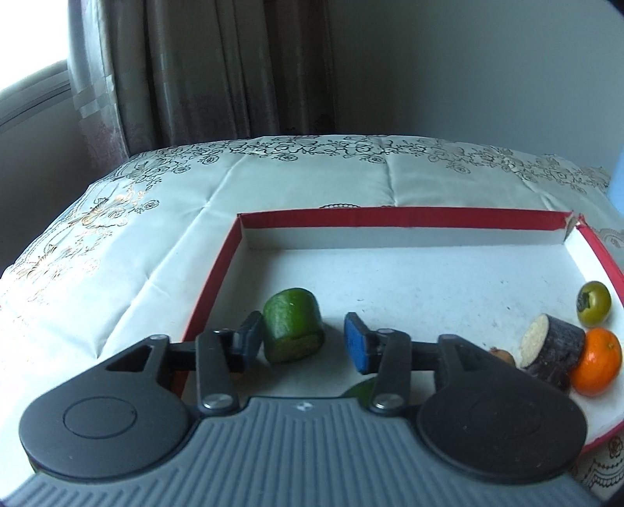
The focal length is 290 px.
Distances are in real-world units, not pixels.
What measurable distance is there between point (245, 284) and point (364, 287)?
8.4cm

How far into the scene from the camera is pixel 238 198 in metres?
0.306

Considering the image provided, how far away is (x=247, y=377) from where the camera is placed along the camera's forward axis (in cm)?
14.9

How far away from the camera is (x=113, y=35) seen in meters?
0.367

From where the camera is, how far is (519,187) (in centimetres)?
30.1

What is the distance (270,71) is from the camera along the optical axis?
0.727 m

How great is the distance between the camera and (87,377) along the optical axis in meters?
0.058

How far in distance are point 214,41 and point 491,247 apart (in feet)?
2.366

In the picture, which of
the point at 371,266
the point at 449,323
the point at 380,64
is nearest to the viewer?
the point at 449,323

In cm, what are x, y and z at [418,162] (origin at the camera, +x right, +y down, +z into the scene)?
(15.0, -11.3, 35.2)

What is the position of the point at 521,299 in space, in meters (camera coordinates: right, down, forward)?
(0.160, 0.038, 0.168)

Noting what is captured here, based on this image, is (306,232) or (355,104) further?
(355,104)

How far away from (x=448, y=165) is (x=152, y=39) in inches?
24.11

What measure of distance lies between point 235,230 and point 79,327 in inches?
6.14

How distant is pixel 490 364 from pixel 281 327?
3.78 inches

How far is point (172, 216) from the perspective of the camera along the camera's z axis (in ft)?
0.967

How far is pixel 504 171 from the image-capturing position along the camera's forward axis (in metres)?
0.336

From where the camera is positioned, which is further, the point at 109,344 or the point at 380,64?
the point at 380,64

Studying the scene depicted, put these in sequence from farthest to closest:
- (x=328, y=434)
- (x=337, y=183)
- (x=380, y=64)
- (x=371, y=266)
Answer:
(x=380, y=64)
(x=337, y=183)
(x=371, y=266)
(x=328, y=434)

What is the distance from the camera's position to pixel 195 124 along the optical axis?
60.8cm

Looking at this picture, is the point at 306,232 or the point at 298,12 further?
the point at 298,12

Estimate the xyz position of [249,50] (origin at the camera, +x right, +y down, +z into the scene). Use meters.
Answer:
(-0.149, -0.537, 0.650)

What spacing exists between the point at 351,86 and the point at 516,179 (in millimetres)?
874
